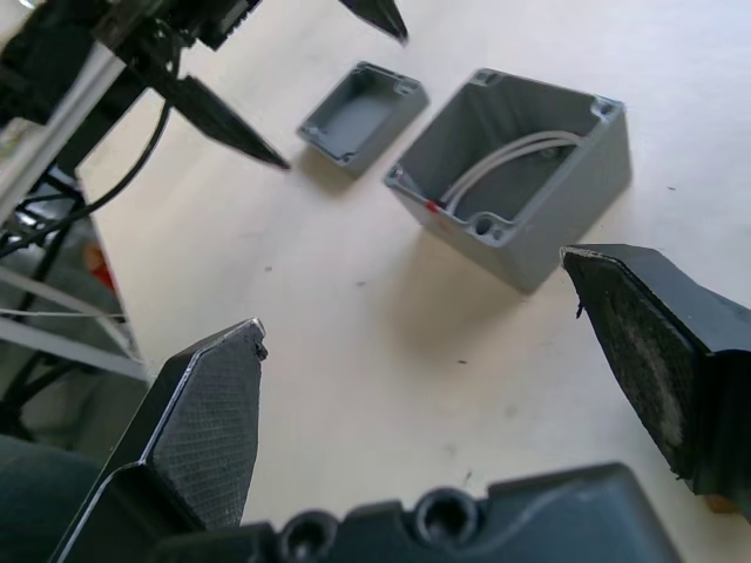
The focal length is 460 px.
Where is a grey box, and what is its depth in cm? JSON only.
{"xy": [538, 202], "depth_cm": 16.0}
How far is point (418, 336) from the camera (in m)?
0.203
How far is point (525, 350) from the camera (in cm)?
17.8
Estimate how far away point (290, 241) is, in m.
0.280
